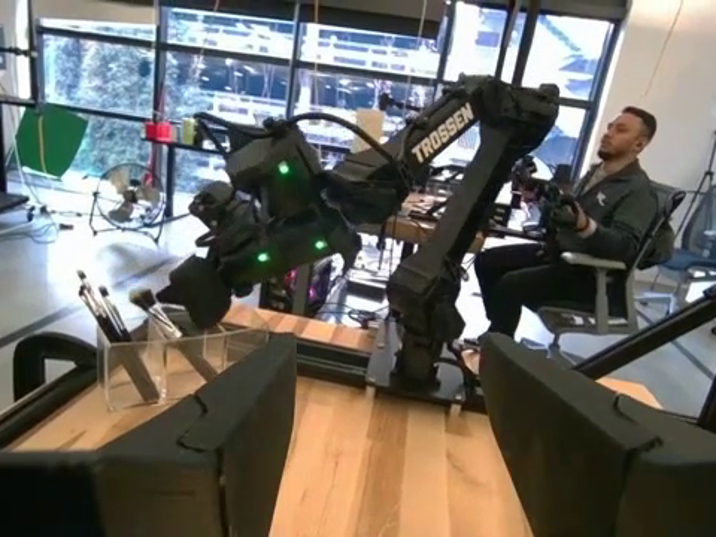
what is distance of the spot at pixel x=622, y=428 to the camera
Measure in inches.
Roughly 2.5 inches.
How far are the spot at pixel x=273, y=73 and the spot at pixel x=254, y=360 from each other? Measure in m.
I get 4.337 meters.
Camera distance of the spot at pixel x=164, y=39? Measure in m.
The camera is 4.104 meters from the spot at pixel x=164, y=39.
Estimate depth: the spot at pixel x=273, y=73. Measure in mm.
Roughly 4040 millimeters.
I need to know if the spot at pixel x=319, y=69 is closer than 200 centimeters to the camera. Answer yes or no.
no
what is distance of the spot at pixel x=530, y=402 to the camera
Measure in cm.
8.4 centimeters from the camera.
